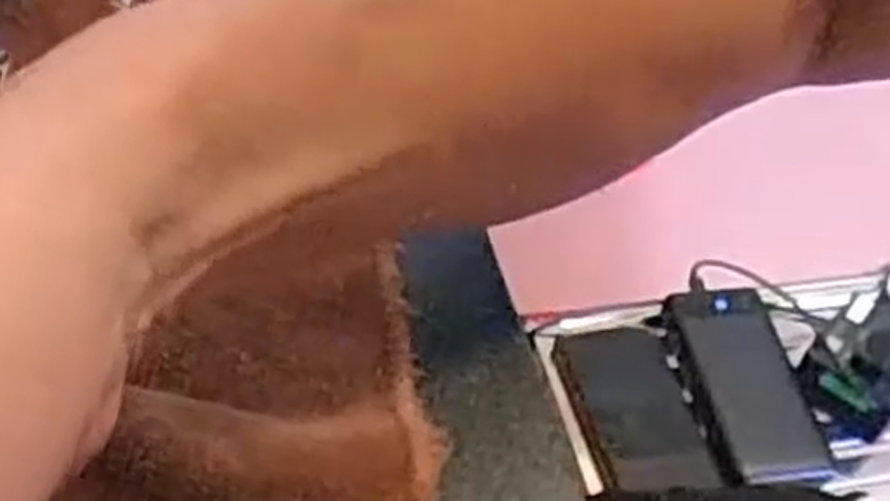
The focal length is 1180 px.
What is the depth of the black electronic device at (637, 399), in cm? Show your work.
Opposite edges: (596, 330), (665, 489)
Real size ≈ 12.1 cm
Size in the image = √((665 - 596)² + (489 - 330)²) = 173 px
Distance = focal length × real size / size in the image = 1180 × 12.1 / 173 = 82.5 cm
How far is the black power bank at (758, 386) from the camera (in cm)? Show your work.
Opposite edges: (699, 291), (785, 483)
Real size ≈ 14.8 cm
Size in the image = √((785 - 699)² + (483 - 291)²) = 210 px
Distance = focal length × real size / size in the image = 1180 × 14.8 / 210 = 83.2 cm
